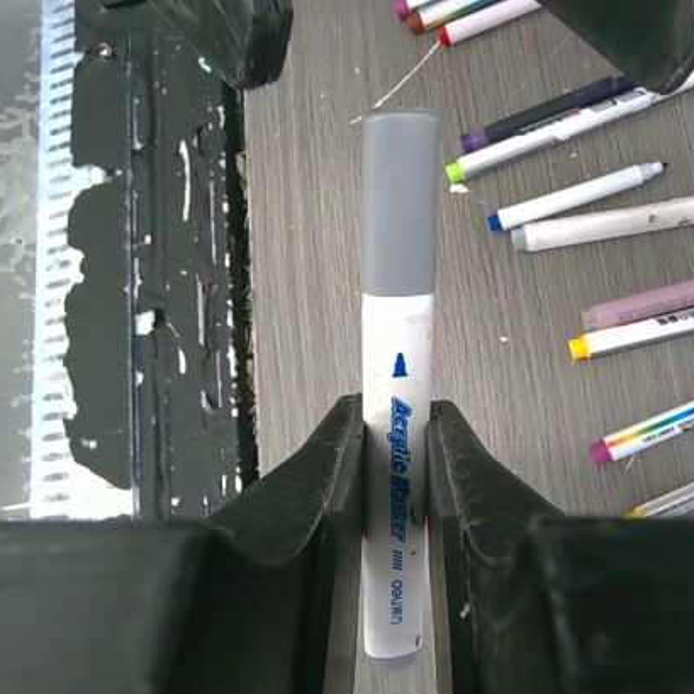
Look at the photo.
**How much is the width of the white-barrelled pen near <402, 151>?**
My estimate is 1.2cm.

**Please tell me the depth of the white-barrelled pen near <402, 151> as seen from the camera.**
It's 10.4cm away.

